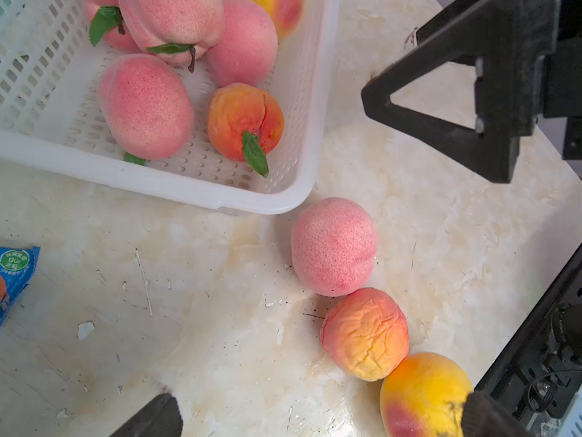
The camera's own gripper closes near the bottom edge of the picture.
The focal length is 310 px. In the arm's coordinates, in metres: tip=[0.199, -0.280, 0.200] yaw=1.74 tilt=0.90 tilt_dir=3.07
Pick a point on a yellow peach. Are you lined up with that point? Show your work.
Yellow peach: at (421, 410)
Going straight down, the gripper lands at: (253, 390)
Gap right in the image ≈ 0.121 m
Gap up in the image ≈ -0.012 m
Image right, in the arm's axes = (cos(yaw), sin(yaw)) = (cos(1.74), sin(1.74)) = (-0.168, 0.986)
Image up, in the arm's axes = (-sin(yaw), cos(yaw)) = (-0.986, -0.168)
Move = gap right · image right + gap up · image up = 0.121 · (-0.168, 0.986) + (-0.012) · (-0.986, -0.168) = (-0.008, 0.121) m
New position = tip + move = (0.199, -0.280) + (-0.008, 0.121) = (0.191, -0.159) m
Length of the move = √((-0.008)² + 0.121²) = 0.121 m
Lined up (within 0.02 m)? 0.121 ≥ 0.02, so no
